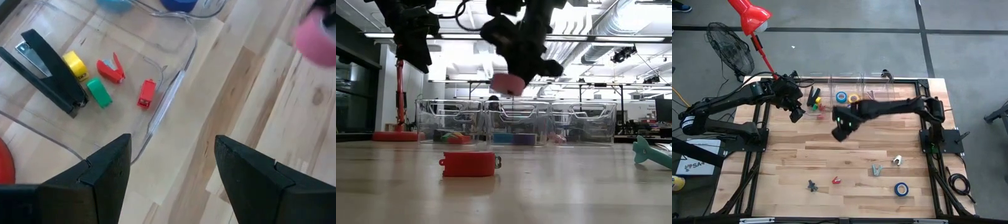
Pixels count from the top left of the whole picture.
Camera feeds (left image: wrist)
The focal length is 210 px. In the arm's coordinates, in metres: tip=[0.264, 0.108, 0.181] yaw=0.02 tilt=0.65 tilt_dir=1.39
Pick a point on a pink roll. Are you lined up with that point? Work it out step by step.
Pink roll: at (325, 37)
Where the gripper would land if it went straight down: (144, 162)
Offset right in the picture ~ 0.159 m
Offset up in the picture ~ 0.110 m
Picture right, in the arm's axes = (cos(yaw), sin(yaw)) = (cos(0.02), sin(0.02)) = (1.000, 0.020)
Picture up, in the arm's axes = (-sin(yaw), cos(yaw)) = (-0.020, 1.000)
Move = offset right * picture right + offset up * picture up = 0.159 * (1.000, 0.020) + 0.110 * (-0.020, 1.000) = (0.157, 0.113) m
Goal = tip + move = (0.264, 0.108) + (0.157, 0.113) = (0.421, 0.221) m
Distance to move = sqrt(0.157**2 + 0.113**2) = 0.193 m
Lined up (within 0.02 m)? 0.193 >= 0.02, so no
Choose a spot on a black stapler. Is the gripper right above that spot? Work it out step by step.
Black stapler: at (47, 62)
Where the gripper would land if it went straight down: (144, 162)
Offset right in the picture ~ -0.127 m
Offset up in the picture ~ 0.118 m
Picture right, in the arm's axes = (cos(yaw), sin(yaw)) = (cos(0.02), sin(0.02)) = (1.000, 0.020)
Picture up, in the arm's axes = (-sin(yaw), cos(yaw)) = (-0.020, 1.000)
Move = offset right * picture right + offset up * picture up = -0.127 * (1.000, 0.020) + 0.118 * (-0.020, 1.000) = (-0.129, 0.115) m
Goal = tip + move = (0.264, 0.108) + (-0.129, 0.115) = (0.135, 0.223) m
Distance to move = sqrt((-0.129)**2 + 0.115**2) = 0.173 m
Lined up (within 0.02 m)? 0.173 >= 0.02, so no
